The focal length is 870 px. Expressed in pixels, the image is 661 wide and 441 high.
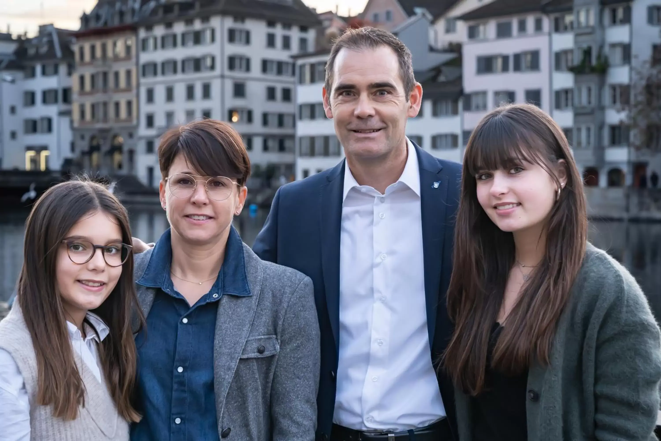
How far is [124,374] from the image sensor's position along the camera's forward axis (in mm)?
3178

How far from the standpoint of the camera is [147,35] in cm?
6775

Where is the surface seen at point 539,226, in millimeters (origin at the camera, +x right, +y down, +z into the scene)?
(786, 24, 3283)

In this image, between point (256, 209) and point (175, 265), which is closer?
point (175, 265)

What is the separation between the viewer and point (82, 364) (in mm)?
3104

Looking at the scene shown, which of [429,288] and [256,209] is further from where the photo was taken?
[256,209]

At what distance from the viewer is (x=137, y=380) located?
3271 mm

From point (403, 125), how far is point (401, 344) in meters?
0.98

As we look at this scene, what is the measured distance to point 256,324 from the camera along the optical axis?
335cm

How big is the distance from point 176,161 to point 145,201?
5554 centimetres

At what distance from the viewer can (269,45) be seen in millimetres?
64438

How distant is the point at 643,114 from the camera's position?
40188 millimetres

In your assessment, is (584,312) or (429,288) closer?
(584,312)

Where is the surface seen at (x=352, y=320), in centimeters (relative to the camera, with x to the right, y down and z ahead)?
(9, 44, 383)

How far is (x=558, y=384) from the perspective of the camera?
304cm

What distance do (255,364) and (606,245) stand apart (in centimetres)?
2586

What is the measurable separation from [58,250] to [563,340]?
180cm

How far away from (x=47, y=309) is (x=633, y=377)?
6.56ft

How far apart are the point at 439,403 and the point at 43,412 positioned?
1673 millimetres

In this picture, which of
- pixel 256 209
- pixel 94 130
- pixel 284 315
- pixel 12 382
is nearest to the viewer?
pixel 12 382

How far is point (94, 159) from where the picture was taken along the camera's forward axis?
7200 cm

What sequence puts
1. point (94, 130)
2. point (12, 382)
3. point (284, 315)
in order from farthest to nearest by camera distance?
point (94, 130) → point (284, 315) → point (12, 382)

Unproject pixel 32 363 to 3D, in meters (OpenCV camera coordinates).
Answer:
(-0.99, 0.47, 2.90)
